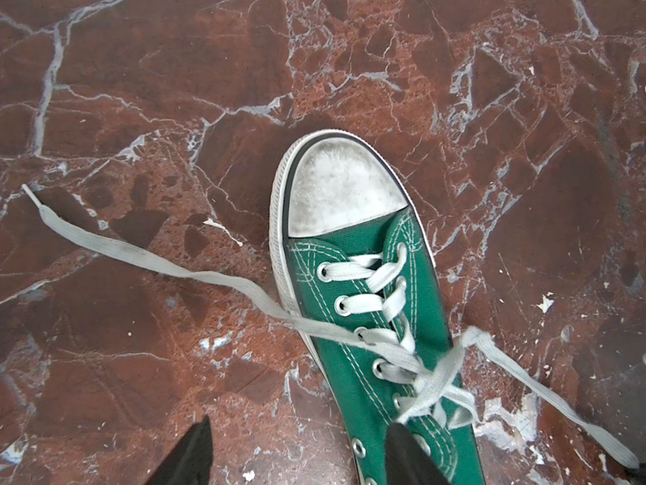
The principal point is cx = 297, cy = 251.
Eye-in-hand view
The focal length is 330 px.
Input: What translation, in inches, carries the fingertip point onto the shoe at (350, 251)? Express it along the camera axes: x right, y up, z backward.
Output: [1.1, 2.0, -3.1]
